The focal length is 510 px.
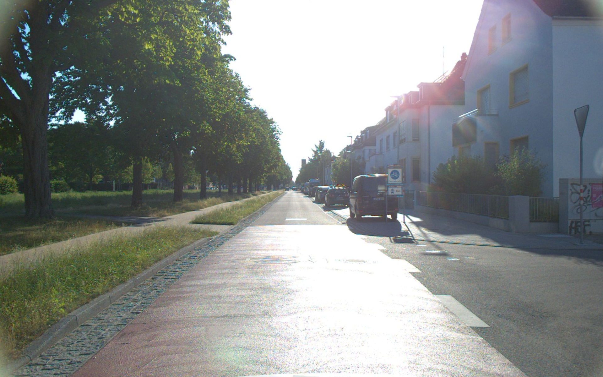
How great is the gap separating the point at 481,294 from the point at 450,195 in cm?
1649

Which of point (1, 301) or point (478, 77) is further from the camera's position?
point (478, 77)

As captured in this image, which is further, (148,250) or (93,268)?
(148,250)

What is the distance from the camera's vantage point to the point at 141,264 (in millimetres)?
8596

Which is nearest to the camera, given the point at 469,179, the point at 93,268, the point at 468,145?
the point at 93,268

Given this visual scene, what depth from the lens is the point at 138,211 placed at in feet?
80.9

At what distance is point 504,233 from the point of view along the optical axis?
15561 millimetres

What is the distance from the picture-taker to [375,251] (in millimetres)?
11343

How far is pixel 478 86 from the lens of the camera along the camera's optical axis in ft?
89.8

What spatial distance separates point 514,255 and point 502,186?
7814 millimetres

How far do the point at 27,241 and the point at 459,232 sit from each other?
482 inches

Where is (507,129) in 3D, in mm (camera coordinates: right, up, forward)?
(9416, 2504, 23786)

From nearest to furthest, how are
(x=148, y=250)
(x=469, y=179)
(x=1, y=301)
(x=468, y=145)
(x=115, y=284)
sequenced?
(x=1, y=301) < (x=115, y=284) < (x=148, y=250) < (x=469, y=179) < (x=468, y=145)

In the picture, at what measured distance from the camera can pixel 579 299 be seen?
283 inches

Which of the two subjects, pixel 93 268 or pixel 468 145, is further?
pixel 468 145

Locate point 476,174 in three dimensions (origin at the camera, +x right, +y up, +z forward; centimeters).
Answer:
(712, 44, 2119)

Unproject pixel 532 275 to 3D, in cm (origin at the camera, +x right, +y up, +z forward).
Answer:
(391, -148, 877)

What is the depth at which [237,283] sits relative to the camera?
24.9ft

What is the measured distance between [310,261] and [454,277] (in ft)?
8.61

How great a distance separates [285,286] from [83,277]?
9.70 ft

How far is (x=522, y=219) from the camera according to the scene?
15964 mm

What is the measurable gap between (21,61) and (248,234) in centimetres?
892

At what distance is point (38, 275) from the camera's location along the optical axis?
283 inches
